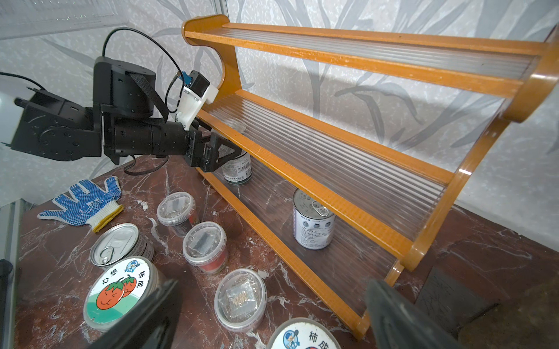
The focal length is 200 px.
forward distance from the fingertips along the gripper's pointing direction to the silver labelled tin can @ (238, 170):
0.344 meters
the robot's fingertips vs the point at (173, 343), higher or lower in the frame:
Higher
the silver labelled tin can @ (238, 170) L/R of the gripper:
Left
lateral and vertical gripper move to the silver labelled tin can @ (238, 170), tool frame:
Left: 0.082 meters / down: 0.104 meters
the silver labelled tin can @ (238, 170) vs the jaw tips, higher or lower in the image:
Higher
